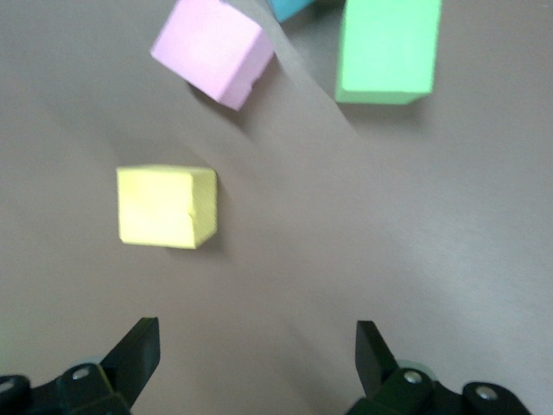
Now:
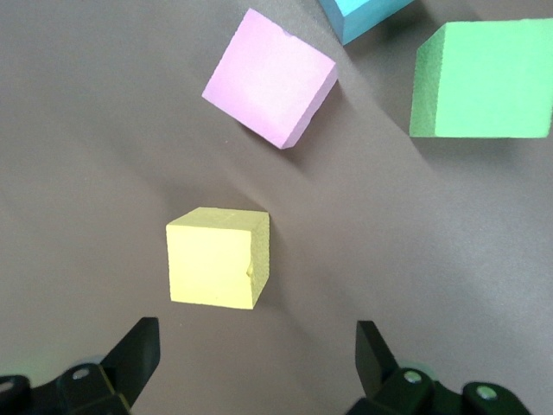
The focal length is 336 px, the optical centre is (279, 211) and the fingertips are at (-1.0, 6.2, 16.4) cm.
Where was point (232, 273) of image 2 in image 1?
[175, 214]
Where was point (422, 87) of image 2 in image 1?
[340, 55]
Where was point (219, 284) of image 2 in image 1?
[164, 224]
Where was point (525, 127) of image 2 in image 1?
[413, 82]
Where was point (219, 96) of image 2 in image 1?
[166, 54]
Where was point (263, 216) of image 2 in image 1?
[210, 171]
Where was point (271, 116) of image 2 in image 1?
[210, 71]
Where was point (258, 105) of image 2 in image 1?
[198, 62]
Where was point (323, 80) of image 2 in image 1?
[252, 43]
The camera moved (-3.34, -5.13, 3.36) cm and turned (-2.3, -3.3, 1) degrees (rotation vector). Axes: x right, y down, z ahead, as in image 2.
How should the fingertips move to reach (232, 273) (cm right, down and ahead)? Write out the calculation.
In image 1: (175, 214)
Lens distortion: small
Corrected for the turn = (175, 214) rotated by (2.3, 3.3, -1) degrees = (196, 202)
Parallax in y = 202 - 273 = -71 px
Pixels from centre = 202 - 211 = -9 px
Depth = (focal length · move down - pixels from centre · move ahead) / parallax = (336 · (-5.13) - (-9) · 3.36) / (-71) = (-1723.68 - (-30.24)) / (-71) = -1693.44 / (-71) = 23.9 cm
Right of the camera = (x - centre x) · depth / focal length = (232 - 279) · 23.9 / 336 = -3.3 cm
Down from the camera = (y - centre y) · depth / focal length = (273 - 211) · 23.9 / 336 = 4.4 cm
From the fingertips = (right, down, depth) - fingertips = (-3.3, 4.4, 23.9) - (-1.0, 6.2, 16.4) = (-2.3, -1.8, 7.5) cm
Between the fingers? no
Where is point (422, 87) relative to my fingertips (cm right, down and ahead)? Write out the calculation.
In image 1: (340, 55)
Lens distortion: small
Corrected for the turn = (340, 55) rotated by (2.3, 3.3, -1) degrees = (359, 35)
Parallax in x = 359 - 422 = -63 px
Pixels from centre = 359 - 279 = 80 px
Depth = (focal length · move right - pixels from centre · move ahead) / parallax = (336 · (-3.34) - 80 · 3.36) / (-63) = (-1122.24 - 268.8) / (-63) = -1391.04 / (-63) = 22.1 cm
Right of the camera = (x - centre x) · depth / focal length = (422 - 279) · 22.1 / 336 = 9.4 cm
Down from the camera = (y - centre y) · depth / focal length = (87 - 211) · 22.1 / 336 = -8.2 cm
From the fingertips = (right, down, depth) - fingertips = (9.4, -8.2, 22.1) - (-1.0, 6.2, 16.4) = (10.4, -14.4, 5.7) cm
Between the fingers? no
